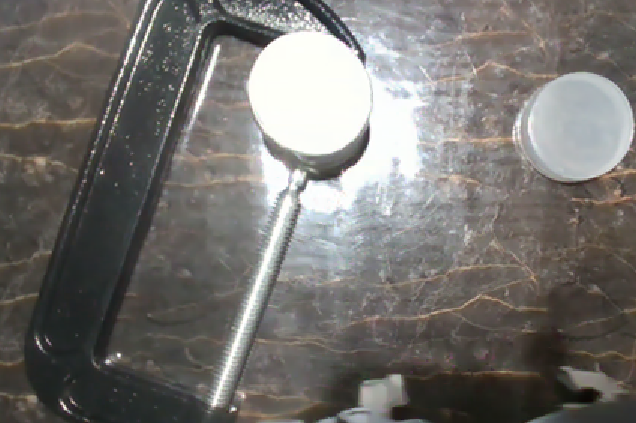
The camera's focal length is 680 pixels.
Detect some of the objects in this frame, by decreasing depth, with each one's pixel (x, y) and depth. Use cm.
- white round cap: [579, 126]; 41.4 cm
- white round cap: [309, 93]; 35.2 cm

